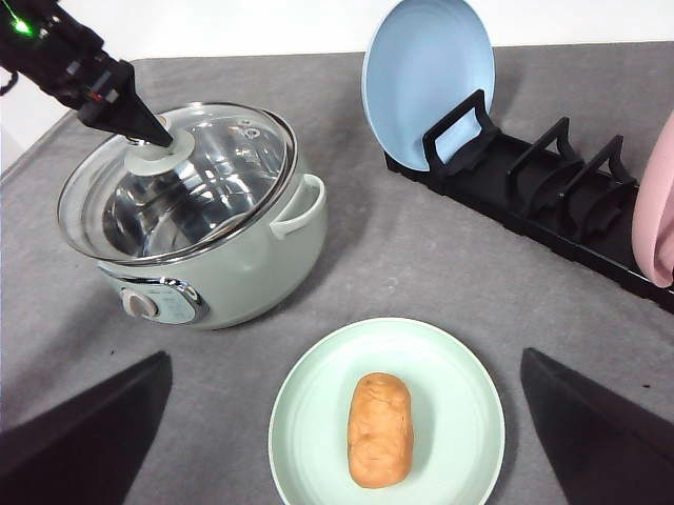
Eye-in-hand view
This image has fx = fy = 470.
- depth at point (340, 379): 45.5 cm
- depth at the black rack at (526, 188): 54.2 cm
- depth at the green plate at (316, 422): 43.4 cm
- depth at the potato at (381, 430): 37.1 cm
